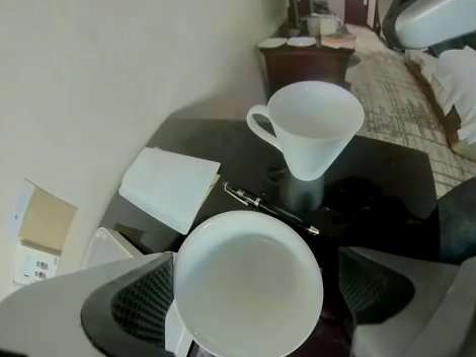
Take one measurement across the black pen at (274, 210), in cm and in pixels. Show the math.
Real span ≈ 14.5 cm
Opposite edges: (223, 187), (318, 230)
Span in the image = sqrt((318 - 223)^2 + (230 - 187)^2) = 104 px
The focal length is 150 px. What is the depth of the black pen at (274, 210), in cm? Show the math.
Depth = focal length * real span / span in the image = 150 * 14.5 / 104 = 20.9 cm
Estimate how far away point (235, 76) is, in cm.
57.7
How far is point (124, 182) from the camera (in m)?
0.282
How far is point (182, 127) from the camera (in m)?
0.332
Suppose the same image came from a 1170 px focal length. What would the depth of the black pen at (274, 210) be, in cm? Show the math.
Depth = focal length * real span / span in the image = 1170 * 14.5 / 104 = 163.1 cm
